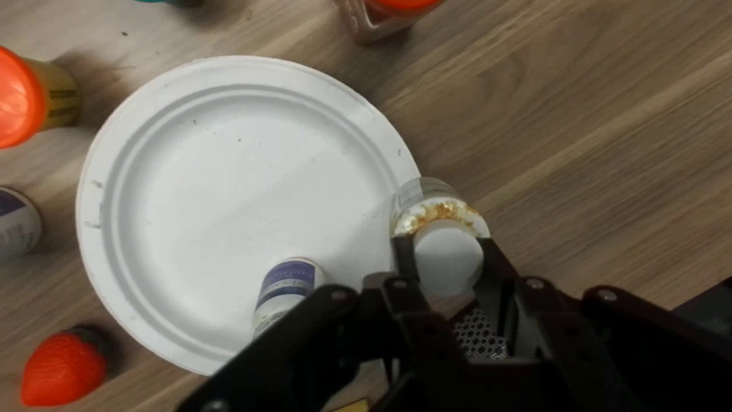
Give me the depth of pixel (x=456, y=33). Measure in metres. 0.267
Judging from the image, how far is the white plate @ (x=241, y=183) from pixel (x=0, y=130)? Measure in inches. 4.7
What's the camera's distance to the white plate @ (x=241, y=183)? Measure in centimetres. 27.4
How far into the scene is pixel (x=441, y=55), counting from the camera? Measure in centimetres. 27.0
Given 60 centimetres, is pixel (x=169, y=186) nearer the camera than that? Yes.
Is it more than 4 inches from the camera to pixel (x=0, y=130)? Yes.
